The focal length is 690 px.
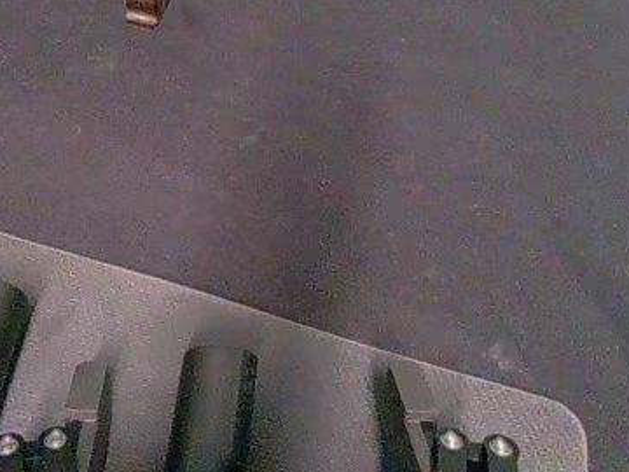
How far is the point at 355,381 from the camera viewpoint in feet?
0.67

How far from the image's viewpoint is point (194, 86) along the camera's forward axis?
258mm

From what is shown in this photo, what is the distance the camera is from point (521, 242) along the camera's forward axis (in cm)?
24.1

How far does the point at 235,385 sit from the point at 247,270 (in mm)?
48

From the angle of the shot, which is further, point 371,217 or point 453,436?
point 371,217

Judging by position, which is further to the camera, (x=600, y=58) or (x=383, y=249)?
(x=600, y=58)

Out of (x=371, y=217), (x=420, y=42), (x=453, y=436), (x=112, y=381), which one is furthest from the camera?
(x=420, y=42)

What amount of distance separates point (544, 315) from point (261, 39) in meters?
0.15

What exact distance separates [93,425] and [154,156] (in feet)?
0.37

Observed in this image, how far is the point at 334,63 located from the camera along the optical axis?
0.906 feet

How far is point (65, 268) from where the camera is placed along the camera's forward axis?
0.21 metres

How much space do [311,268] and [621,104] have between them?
15.2cm

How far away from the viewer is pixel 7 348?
0.18 metres

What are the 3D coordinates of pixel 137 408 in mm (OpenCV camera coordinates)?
(-48, 47, 187)

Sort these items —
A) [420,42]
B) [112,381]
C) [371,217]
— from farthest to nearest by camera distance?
[420,42] → [371,217] → [112,381]

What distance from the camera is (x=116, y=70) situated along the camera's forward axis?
25.6 centimetres

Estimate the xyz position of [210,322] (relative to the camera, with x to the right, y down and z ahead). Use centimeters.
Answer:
(-3.1, 2.5, 20.5)

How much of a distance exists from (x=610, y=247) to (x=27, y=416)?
19.1cm

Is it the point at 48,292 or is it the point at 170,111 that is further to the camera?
the point at 170,111

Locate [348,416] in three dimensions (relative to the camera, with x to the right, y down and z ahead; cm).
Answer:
(0.9, 4.9, 19.7)

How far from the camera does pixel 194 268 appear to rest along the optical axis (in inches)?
8.46

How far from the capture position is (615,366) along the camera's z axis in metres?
0.22

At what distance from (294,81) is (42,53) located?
10.1 centimetres
